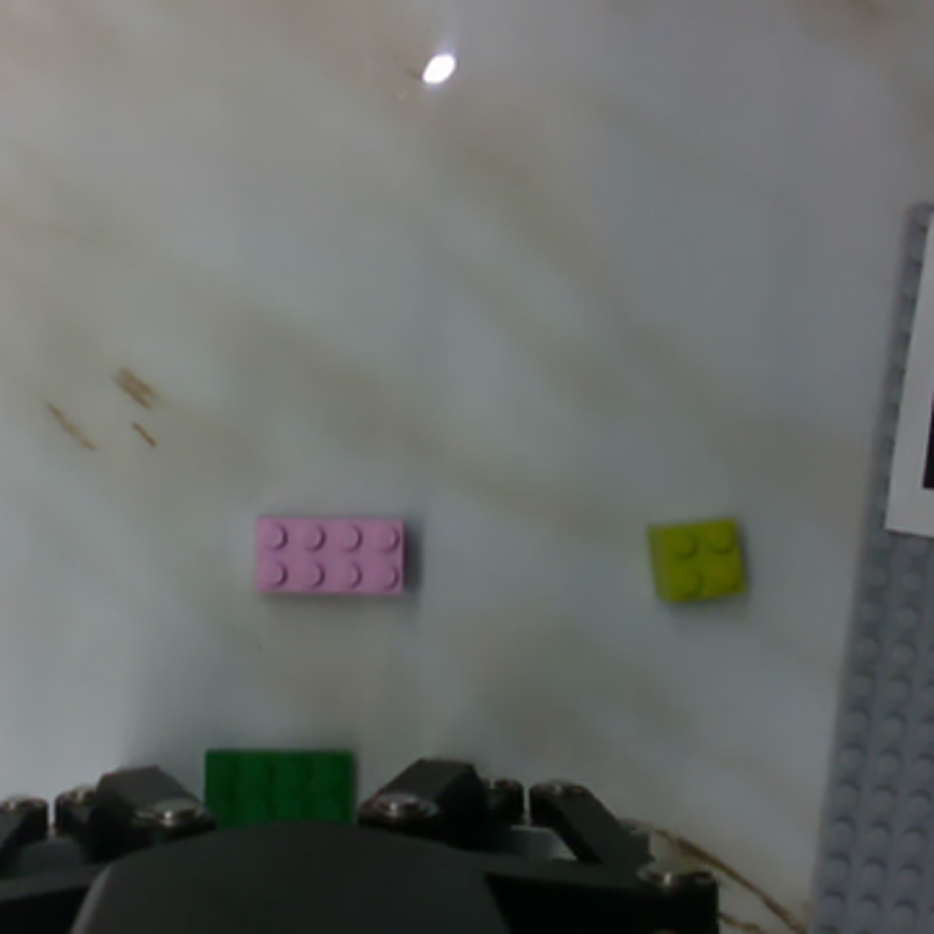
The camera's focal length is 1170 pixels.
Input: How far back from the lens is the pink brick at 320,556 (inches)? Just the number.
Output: 10
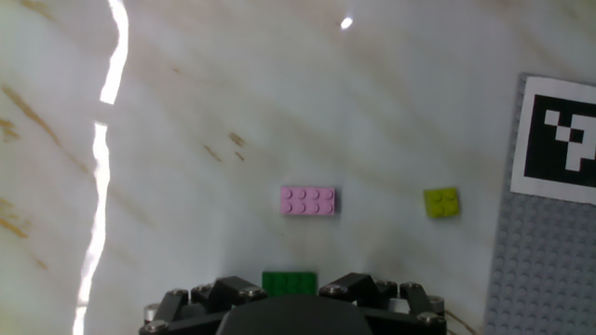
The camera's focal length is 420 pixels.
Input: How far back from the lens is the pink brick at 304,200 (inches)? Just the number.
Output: 10
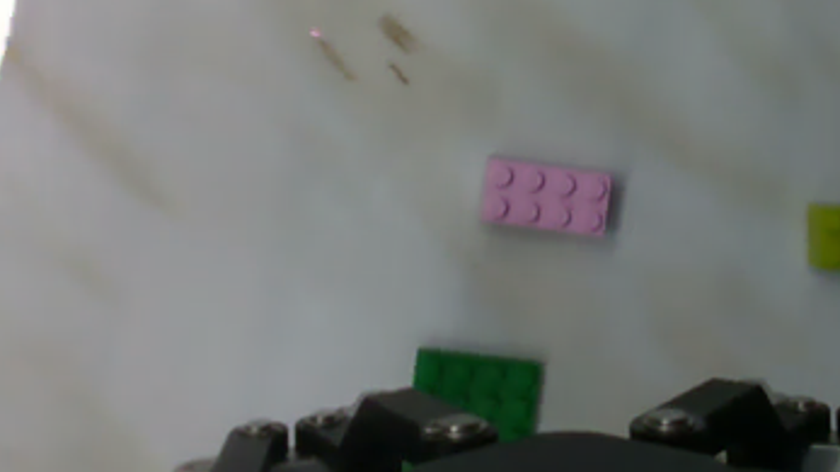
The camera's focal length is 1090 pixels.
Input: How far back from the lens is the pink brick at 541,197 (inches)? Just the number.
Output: 11
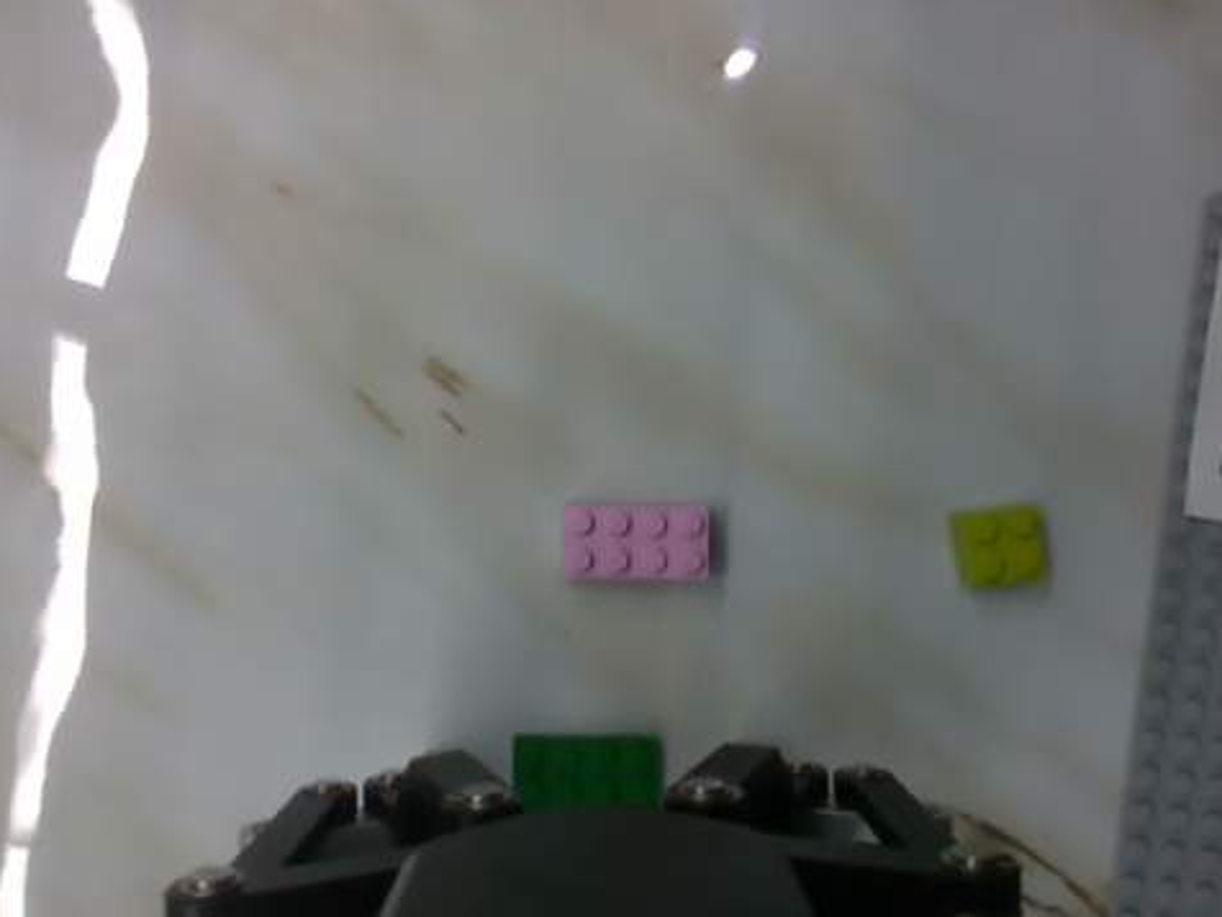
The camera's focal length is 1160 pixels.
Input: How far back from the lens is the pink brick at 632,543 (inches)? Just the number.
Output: 10
